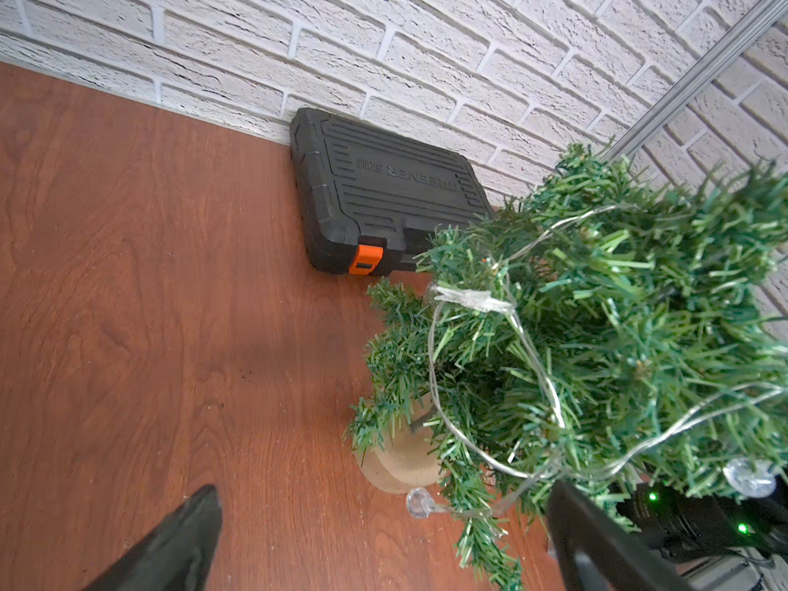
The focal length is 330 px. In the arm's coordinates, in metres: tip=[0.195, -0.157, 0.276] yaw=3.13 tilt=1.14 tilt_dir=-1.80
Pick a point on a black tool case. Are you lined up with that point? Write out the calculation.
Black tool case: at (383, 194)
Spot straight below the gripper: (258, 538)
Error right in the picture ≈ 0.081 m
Error up in the picture ≈ 0.399 m
Picture right, in the arm's axes = (cos(yaw), sin(yaw)) = (cos(3.13), sin(3.13)) = (-1.000, 0.012)
Picture up, in the arm's axes = (-sin(yaw), cos(yaw)) = (-0.012, -1.000)
Move = error right × picture right + error up × picture up = 0.081 × (-1.000, 0.012) + 0.399 × (-0.012, -1.000) = (-0.086, -0.398) m
Target = tip + move = (0.195, -0.157) + (-0.086, -0.398) = (0.109, -0.555) m
Length of the move = √((-0.086)² + (-0.398)²) = 0.407 m
Lined up (within 0.02 m)? 0.407 ≥ 0.02, so no
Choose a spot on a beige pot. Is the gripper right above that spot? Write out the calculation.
Beige pot: at (401, 469)
Spot straight below the gripper: (258, 538)
Error right in the picture ≈ 0.115 m
Error up in the picture ≈ 0.052 m
Picture right, in the arm's axes = (cos(yaw), sin(yaw)) = (cos(3.13), sin(3.13)) = (-1.000, 0.012)
Picture up, in the arm's axes = (-sin(yaw), cos(yaw)) = (-0.012, -1.000)
Move = error right × picture right + error up × picture up = 0.115 × (-1.000, 0.012) + 0.052 × (-0.012, -1.000) = (-0.116, -0.051) m
Target = tip + move = (0.195, -0.157) + (-0.116, -0.051) = (0.079, -0.208) m
Length of the move = √((-0.116)² + (-0.051)²) = 0.127 m
Lined up (within 0.02 m)? 0.127 ≥ 0.02, so no
